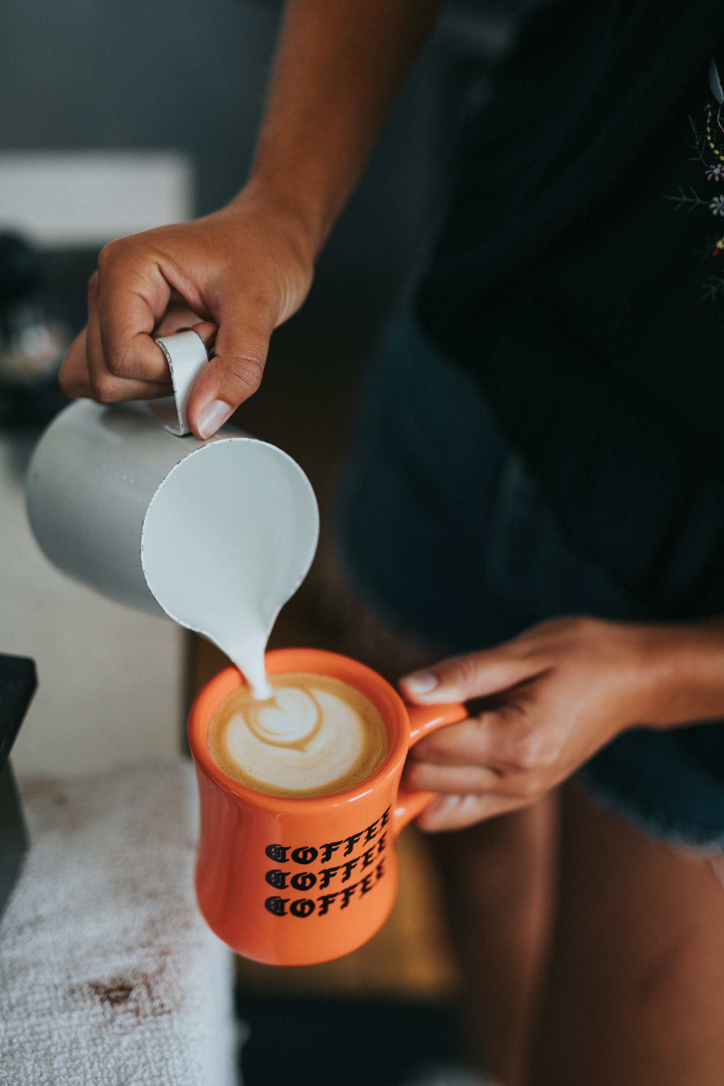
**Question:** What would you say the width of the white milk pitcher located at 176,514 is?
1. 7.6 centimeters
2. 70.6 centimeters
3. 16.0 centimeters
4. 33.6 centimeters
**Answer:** 1.

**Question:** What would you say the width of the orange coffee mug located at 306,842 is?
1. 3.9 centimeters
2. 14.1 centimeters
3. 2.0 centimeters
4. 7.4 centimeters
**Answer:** 4.

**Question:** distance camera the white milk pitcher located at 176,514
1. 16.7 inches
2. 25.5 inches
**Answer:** 1.

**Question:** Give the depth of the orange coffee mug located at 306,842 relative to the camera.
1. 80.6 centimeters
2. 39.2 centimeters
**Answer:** 2.

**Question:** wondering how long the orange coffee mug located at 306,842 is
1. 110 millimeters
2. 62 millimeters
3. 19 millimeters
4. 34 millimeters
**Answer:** 1.

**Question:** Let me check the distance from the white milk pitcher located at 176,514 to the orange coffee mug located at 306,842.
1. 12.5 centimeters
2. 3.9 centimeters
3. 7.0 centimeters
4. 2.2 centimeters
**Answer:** 1.

